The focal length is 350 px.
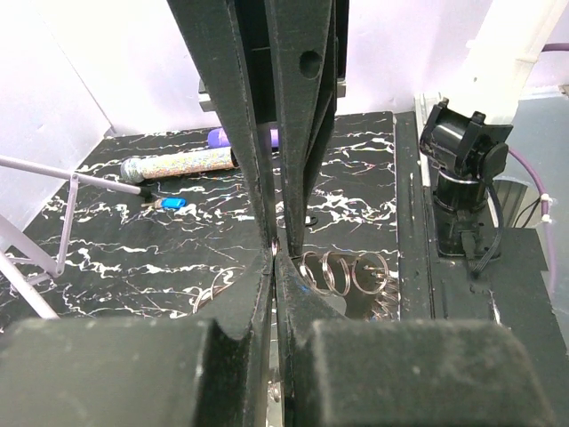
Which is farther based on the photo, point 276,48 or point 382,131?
point 382,131

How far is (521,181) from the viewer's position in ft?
1.605

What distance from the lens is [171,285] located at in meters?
0.505

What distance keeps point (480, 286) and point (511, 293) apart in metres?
0.031

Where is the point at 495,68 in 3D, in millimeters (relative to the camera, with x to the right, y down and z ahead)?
(217, -148, 343)

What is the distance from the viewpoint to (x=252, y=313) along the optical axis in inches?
3.20

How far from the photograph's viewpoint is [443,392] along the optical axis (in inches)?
1.18

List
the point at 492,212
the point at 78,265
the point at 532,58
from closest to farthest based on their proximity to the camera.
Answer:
the point at 532,58
the point at 492,212
the point at 78,265

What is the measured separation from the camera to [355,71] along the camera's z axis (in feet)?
2.172

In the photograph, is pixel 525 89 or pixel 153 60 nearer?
pixel 525 89

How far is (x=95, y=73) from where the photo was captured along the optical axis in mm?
796

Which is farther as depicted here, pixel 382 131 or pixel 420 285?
pixel 382 131

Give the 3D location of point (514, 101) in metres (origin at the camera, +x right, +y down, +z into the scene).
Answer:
(0.247, -0.120, 0.360)

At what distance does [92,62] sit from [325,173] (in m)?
0.598

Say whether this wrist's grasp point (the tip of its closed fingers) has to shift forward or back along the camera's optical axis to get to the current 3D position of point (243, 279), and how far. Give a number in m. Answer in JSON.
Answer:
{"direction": "back", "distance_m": 0.043}

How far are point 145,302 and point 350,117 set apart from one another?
0.502 meters

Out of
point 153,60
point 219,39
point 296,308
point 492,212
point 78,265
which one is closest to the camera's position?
point 296,308

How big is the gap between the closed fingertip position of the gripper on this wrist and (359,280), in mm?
316

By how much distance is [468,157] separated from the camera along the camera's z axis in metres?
0.391

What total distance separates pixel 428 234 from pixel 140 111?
0.717 meters

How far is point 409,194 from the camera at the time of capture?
526mm

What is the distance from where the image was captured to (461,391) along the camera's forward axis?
30mm

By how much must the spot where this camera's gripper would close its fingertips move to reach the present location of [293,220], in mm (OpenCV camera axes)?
(9, -17, 1)

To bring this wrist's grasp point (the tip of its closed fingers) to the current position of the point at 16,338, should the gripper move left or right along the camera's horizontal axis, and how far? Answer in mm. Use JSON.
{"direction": "left", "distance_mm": 23}

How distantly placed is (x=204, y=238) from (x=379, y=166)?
310mm

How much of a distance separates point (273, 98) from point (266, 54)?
1.8cm

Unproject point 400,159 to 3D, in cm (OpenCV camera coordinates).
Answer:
(20.6, -9.5, 58.4)
